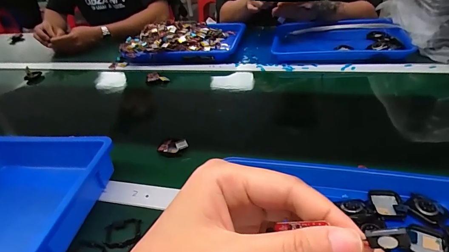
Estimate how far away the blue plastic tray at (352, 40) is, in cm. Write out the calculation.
Endpoints: (270, 50), (415, 46)
Actual size ≈ 38.1 cm
Size in pixels = sqrt((415 - 270)^2 + (50 - 46)^2) = 145 px
Focal length ≈ 310 px
Depth = focal length * actual size / size in pixels = 310 * 38.1 / 145 = 81.5 cm
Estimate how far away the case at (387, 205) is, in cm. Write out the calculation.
Endpoints: (368, 192), (405, 216)
Actual size ≈ 5.4 cm
Size in pixels = sqrt((405 - 368)^2 + (216 - 192)^2) = 44 px
Depth = focal length * actual size / size in pixels = 310 * 5.4 / 44 = 38.0 cm
